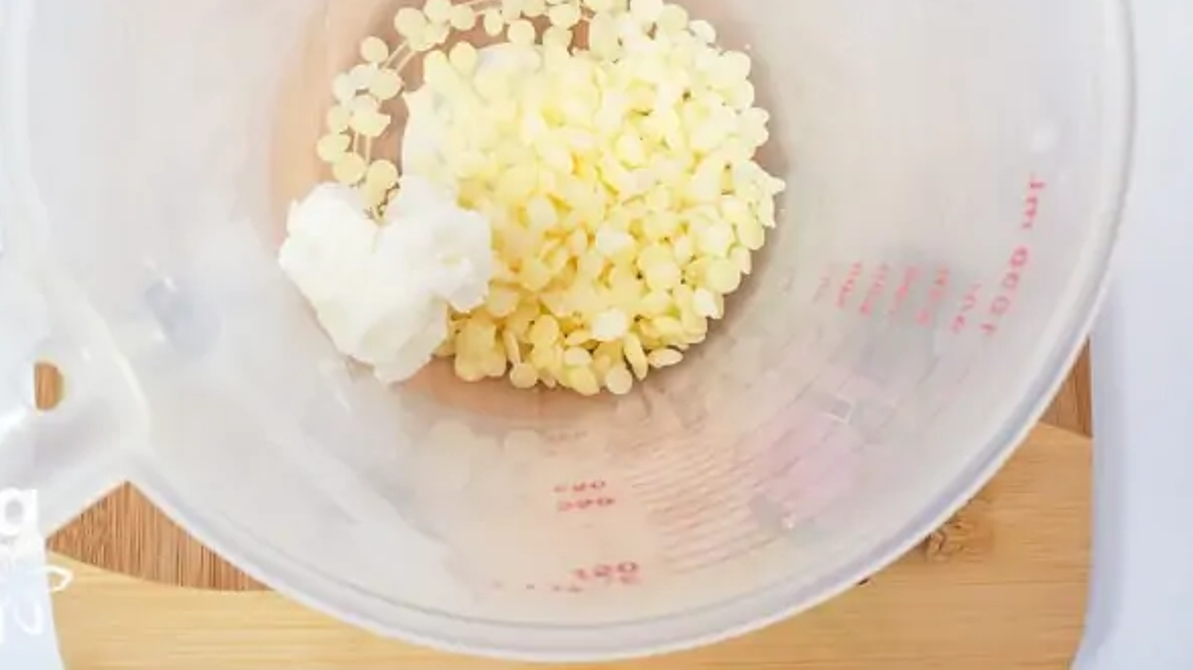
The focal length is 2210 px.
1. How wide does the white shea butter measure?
0.038 metres
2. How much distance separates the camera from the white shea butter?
0.394 metres
